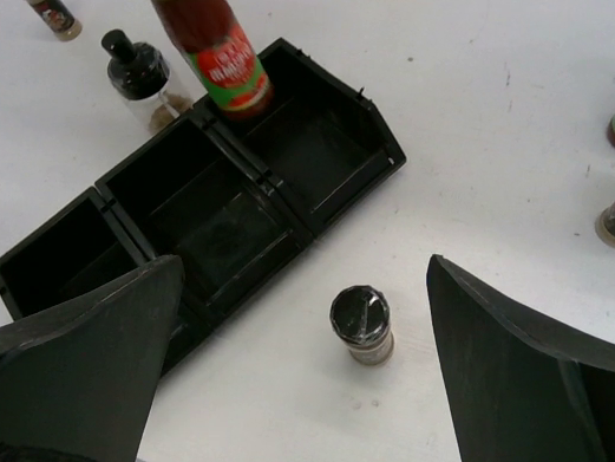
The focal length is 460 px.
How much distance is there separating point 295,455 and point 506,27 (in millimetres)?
506

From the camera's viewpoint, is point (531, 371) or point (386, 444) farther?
point (386, 444)

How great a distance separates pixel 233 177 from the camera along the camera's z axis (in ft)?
1.673

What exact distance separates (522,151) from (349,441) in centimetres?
31.9

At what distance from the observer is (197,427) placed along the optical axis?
41.2 centimetres

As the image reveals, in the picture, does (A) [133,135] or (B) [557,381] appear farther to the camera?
(A) [133,135]

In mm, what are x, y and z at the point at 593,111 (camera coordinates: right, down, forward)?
(293, -122, 457)

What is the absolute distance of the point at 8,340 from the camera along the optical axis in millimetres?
81

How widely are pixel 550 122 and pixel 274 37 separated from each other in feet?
1.144

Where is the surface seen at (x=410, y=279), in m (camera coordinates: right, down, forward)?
(0.095, 0.045, 0.426)

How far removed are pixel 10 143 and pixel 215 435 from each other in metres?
0.469

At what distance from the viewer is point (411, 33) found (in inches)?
21.56

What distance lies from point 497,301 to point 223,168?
1.456 ft

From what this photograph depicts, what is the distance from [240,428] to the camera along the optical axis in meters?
0.404

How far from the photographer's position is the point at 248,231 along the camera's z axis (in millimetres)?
480

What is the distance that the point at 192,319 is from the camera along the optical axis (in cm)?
40.7

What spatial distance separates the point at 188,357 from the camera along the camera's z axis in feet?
1.443

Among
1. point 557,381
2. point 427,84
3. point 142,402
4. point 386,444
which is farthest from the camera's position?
point 427,84

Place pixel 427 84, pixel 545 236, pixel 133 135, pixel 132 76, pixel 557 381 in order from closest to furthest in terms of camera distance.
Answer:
pixel 557 381 < pixel 545 236 < pixel 132 76 < pixel 427 84 < pixel 133 135

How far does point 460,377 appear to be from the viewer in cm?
11.6

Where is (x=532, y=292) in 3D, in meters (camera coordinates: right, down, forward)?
(0.197, 0.054, 0.398)

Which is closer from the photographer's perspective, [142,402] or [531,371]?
[531,371]

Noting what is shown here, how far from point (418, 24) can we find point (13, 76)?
569 mm
